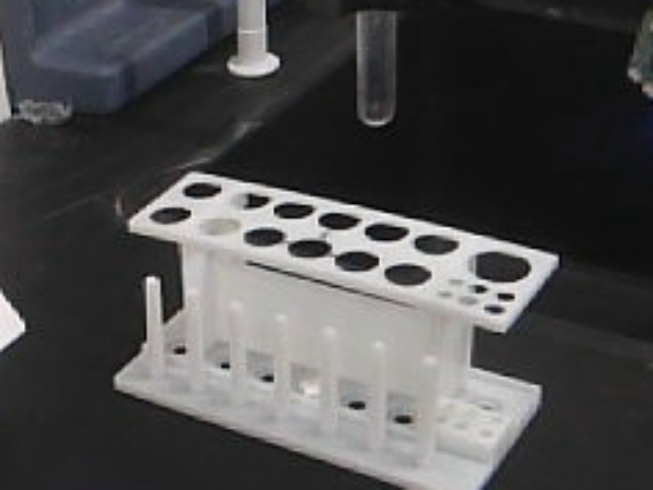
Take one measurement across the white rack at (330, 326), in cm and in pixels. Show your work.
Physical size ≈ 13.7 cm
Edge pixels: (299, 453), (360, 209)
Apparent size = √((360 - 299)² + (453 - 209)²) = 252 px
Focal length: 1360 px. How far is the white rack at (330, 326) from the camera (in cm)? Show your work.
Depth = focal length × physical size / apparent size = 1360 × 13.7 / 252 = 73.9 cm
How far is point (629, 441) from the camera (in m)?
0.712
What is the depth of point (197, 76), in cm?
114.5
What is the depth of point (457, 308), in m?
0.660
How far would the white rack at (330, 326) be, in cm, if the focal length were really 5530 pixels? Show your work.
Depth = focal length × physical size / apparent size = 5530 × 13.7 / 252 = 300.6 cm
